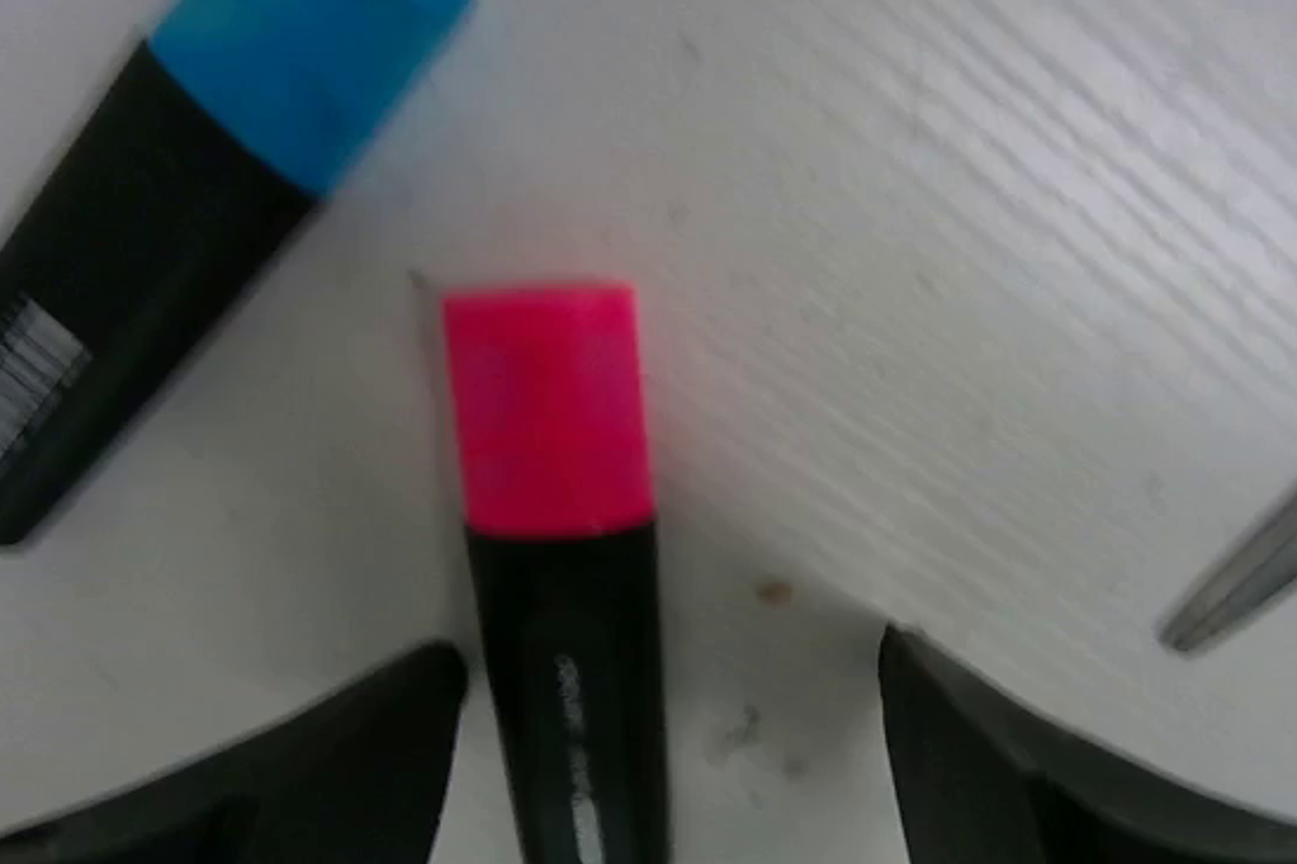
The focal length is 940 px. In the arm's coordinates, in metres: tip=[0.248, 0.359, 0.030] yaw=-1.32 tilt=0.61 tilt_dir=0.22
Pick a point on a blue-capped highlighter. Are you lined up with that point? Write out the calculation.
Blue-capped highlighter: pixel (235, 117)
Going straight down, the gripper lands at: (667, 652)
Gap right in the picture ≈ -0.050 m
Gap up in the picture ≈ 0.077 m
Picture right, in the arm's axes = (cos(yaw), sin(yaw)) = (cos(-1.32), sin(-1.32)) = (0.248, -0.969)
Picture up, in the arm's axes = (-sin(yaw), cos(yaw)) = (0.969, 0.248)
Move = gap right × picture right + gap up × picture up = -0.050 × (0.248, -0.969) + 0.077 × (0.969, 0.248) = (0.062, 0.068) m
Goal = tip + move = (0.248, 0.359) + (0.062, 0.068) = (0.310, 0.427) m
Distance to move = √(0.062² + 0.068²) = 0.092 m
Lined up (within 0.02 m)? 0.092 ≥ 0.02, so no
